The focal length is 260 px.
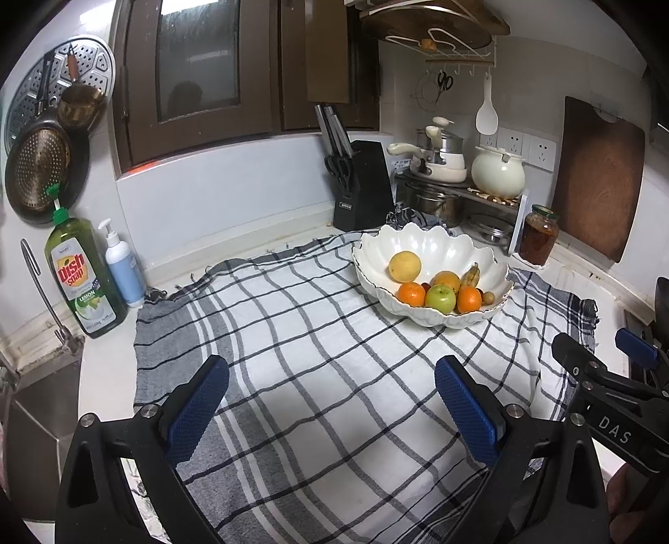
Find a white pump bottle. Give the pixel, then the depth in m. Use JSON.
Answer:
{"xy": [123, 266], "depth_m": 0.369}

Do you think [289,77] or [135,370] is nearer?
[135,370]

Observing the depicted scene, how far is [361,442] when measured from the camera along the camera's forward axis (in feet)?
0.77

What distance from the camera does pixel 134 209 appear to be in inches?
15.59

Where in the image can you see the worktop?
[105, 373]

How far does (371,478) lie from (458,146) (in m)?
0.77

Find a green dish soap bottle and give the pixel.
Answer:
(86, 278)

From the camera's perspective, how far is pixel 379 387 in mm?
292

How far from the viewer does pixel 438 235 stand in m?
0.51

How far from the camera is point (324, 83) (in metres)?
0.57

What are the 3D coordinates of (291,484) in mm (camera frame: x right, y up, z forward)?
(-39, -196, 195)

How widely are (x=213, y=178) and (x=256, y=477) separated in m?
0.54

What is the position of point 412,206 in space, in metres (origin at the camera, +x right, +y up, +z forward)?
(0.236, 0.227, 0.704)

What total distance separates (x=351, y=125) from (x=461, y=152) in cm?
34.5

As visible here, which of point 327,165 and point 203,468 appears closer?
point 203,468

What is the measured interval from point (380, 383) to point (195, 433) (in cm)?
25.9

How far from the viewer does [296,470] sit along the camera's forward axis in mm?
208

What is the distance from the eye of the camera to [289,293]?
1.482 ft

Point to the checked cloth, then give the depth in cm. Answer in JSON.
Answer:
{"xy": [293, 335], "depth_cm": 36.9}

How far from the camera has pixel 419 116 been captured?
69.0 cm

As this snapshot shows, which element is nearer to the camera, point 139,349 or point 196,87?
point 139,349
